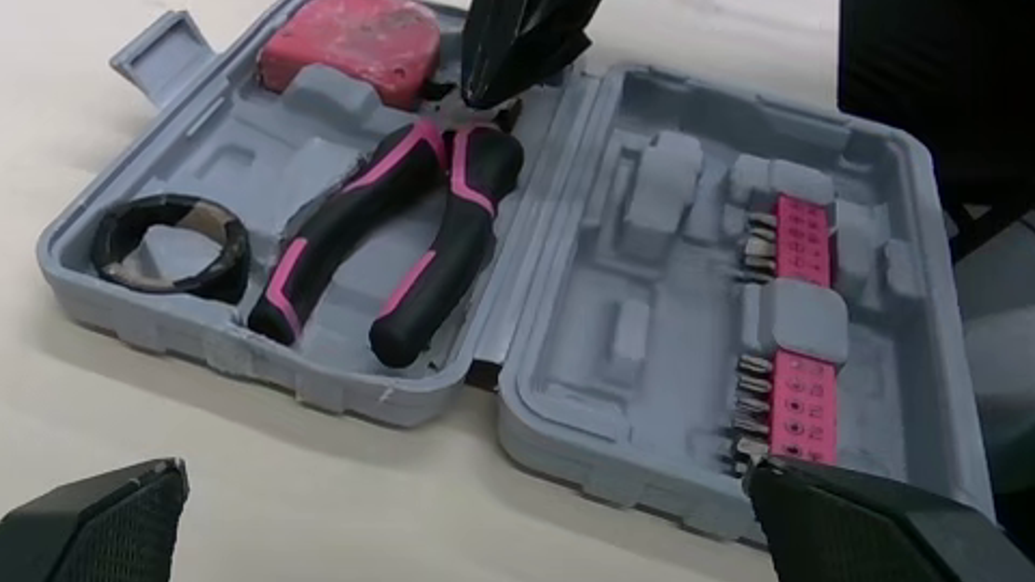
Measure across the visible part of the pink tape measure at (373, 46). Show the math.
Actual span ≈ 6.2 cm
Edge pixels: (274, 33), (439, 56)
Span in the image = √((439 - 274)² + (56 - 33)²) = 167 px
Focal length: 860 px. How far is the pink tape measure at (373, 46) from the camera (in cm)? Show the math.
Depth = focal length · actual span / span in the image = 860 · 6.2 / 167 = 31.9 cm
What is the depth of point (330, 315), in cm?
23.9
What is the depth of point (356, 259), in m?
0.256
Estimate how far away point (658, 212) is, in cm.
27.2
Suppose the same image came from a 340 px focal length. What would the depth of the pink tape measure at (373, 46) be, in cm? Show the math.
Depth = focal length · actual span / span in the image = 340 · 6.2 / 167 = 12.6 cm
